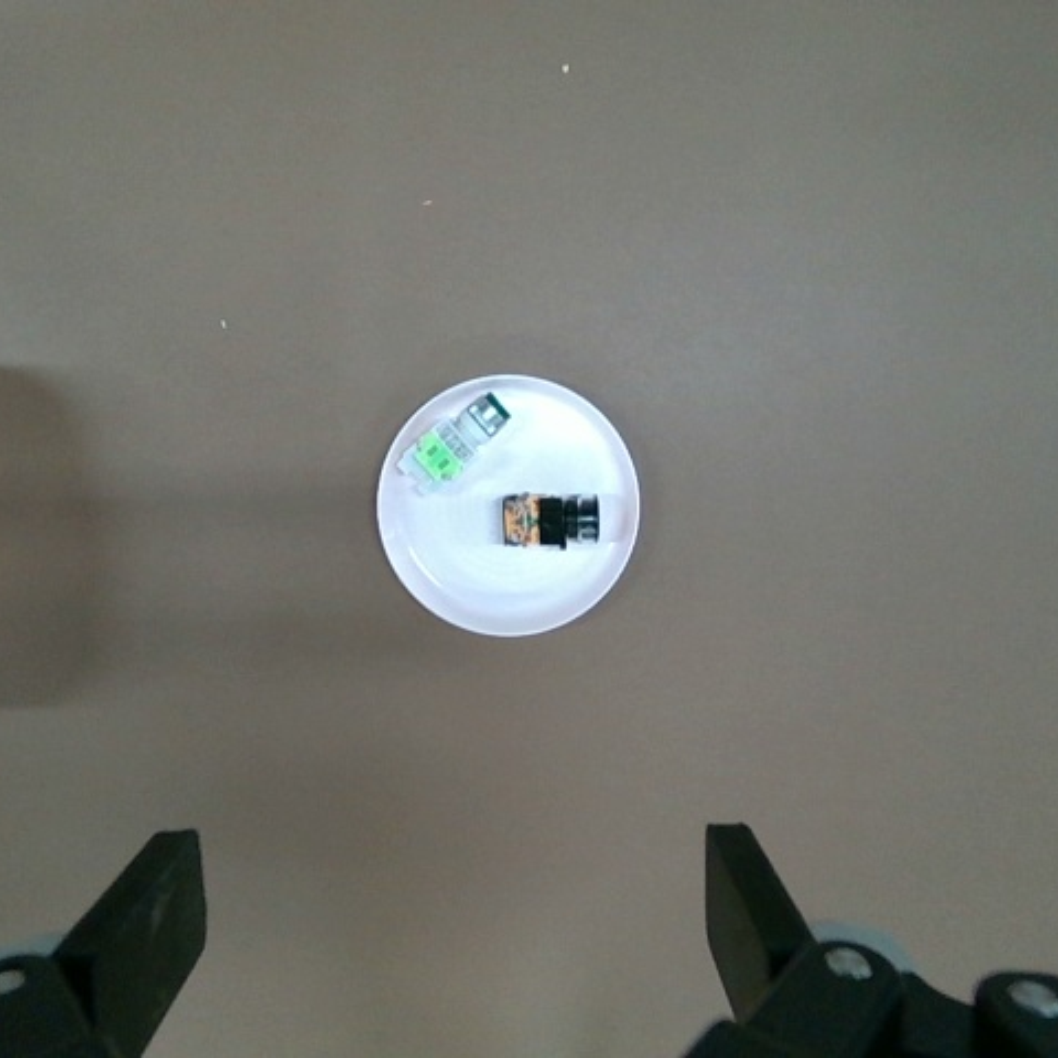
Input: Compared with 12 in, is the pink plate at pixel [463, 583] narrower?
[A] Yes [B] No
Output: [A]
Input: what's the camera-frame offset from the orange switch at pixel [549, 523] to the green component at pixel [441, 461] (left/right, up/down, forward/back)?
[A] right: 3 in, down: 2 in, back: 0 in [B] right: 3 in, up: 2 in, back: 0 in [C] left: 3 in, down: 2 in, back: 0 in [D] left: 3 in, up: 2 in, back: 0 in
Output: [D]
Input: Looking through the camera, how would the pink plate at pixel [463, 583] have to move, left/right, up/down and forward/back, to end up at the green component at pixel [441, 461]?
[A] left: 1 in, up: 3 in, back: 2 in [B] left: 1 in, down: 3 in, back: 2 in
Output: [A]
